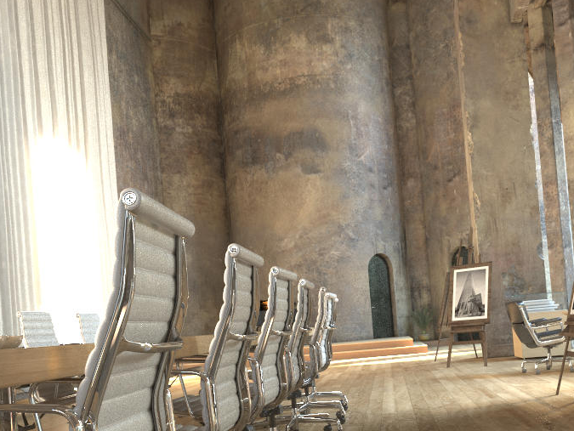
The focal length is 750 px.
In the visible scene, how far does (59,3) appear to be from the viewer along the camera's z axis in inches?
582

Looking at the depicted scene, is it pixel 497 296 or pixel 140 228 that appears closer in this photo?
pixel 140 228

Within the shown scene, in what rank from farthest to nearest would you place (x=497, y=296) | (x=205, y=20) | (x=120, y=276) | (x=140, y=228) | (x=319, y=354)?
(x=205, y=20) → (x=497, y=296) → (x=319, y=354) → (x=140, y=228) → (x=120, y=276)

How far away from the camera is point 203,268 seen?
20775mm

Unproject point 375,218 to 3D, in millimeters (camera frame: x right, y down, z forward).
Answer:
(2378, 98, 20141)

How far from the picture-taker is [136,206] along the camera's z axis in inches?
51.6

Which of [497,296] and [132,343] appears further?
[497,296]

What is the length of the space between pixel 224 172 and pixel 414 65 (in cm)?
620

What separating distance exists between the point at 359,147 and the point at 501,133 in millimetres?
7536

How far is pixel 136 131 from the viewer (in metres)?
19.0

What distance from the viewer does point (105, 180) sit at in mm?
15957

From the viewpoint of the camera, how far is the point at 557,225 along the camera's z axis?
1355cm

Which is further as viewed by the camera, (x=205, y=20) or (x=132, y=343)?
(x=205, y=20)

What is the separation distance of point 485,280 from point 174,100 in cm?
1254

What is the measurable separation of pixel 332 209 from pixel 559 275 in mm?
7465

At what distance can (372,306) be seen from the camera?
65.2 ft

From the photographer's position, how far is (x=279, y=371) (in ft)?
11.3

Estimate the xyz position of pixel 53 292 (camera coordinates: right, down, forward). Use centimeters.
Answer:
(-394, 130, 1276)

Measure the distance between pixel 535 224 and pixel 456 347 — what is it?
20.4ft

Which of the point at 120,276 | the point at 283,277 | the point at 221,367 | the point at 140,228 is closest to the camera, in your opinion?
the point at 120,276

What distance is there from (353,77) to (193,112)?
14.9 ft

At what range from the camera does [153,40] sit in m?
21.3

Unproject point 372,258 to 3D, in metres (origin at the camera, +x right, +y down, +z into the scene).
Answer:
(2.32, 1.15, 20.15)
